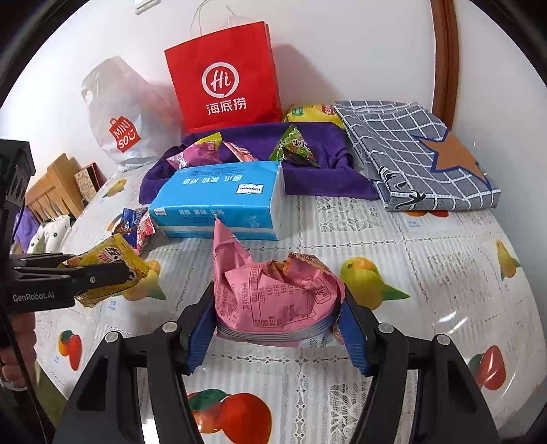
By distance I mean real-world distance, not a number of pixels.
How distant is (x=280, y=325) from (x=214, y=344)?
0.358 ft

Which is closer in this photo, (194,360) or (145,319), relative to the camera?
(194,360)

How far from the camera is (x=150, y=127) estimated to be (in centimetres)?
38.8

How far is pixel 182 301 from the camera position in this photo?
192 mm

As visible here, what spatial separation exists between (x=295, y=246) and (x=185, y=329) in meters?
0.168

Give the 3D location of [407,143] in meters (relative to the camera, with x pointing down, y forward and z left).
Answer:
(-0.172, 0.326, -0.252)

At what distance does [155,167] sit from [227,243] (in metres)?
0.344

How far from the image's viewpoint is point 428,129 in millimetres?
329

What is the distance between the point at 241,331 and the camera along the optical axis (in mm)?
84

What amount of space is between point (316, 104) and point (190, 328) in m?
0.532

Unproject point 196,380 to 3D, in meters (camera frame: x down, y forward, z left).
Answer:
(0.128, 0.138, 0.070)

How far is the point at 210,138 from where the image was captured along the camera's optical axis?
12.95 inches

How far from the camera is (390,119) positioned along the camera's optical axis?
37.4 centimetres

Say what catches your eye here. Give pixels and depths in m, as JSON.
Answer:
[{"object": "fruit-print tablecloth", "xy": [427, 273], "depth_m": 0.179}, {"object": "crumpled pink snack packet", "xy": [274, 294], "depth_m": 0.083}]

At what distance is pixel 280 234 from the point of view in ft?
0.794

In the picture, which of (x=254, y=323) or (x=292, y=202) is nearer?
(x=254, y=323)

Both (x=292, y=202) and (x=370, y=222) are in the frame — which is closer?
(x=370, y=222)

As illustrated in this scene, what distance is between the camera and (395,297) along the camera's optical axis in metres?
0.169
